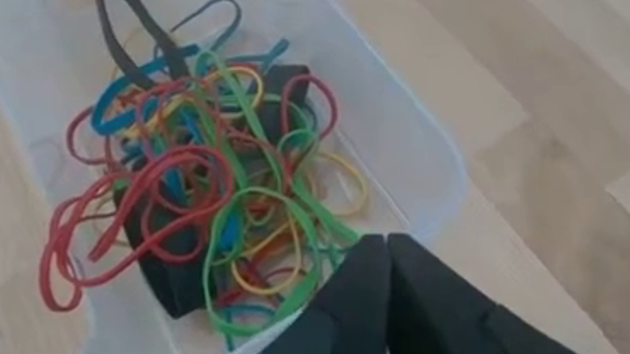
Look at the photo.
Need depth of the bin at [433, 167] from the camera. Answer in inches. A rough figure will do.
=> Looks like 11 inches.
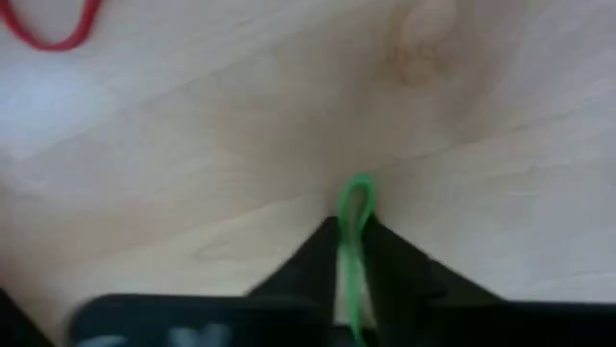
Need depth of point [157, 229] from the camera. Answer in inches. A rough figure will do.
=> Looks like 5 inches.
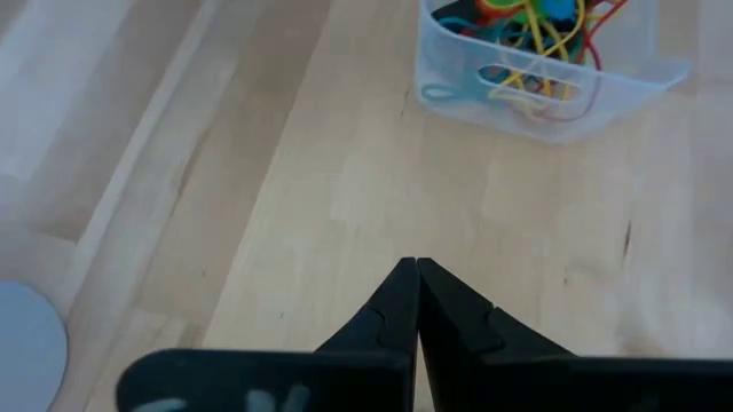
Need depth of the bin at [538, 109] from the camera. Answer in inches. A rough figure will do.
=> Looks like 9 inches.
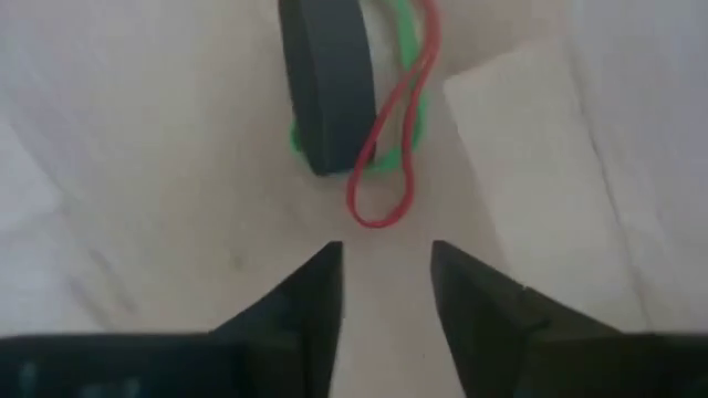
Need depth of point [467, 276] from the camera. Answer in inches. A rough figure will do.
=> Looks like 3 inches.
